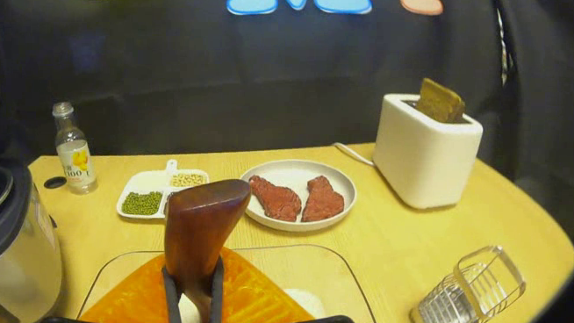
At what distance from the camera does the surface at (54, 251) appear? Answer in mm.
234
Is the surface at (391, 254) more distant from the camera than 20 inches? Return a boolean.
false
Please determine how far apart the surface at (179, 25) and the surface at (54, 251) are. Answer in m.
0.599
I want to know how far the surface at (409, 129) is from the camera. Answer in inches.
18.6
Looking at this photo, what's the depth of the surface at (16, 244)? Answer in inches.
5.8
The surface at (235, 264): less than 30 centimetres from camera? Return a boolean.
true
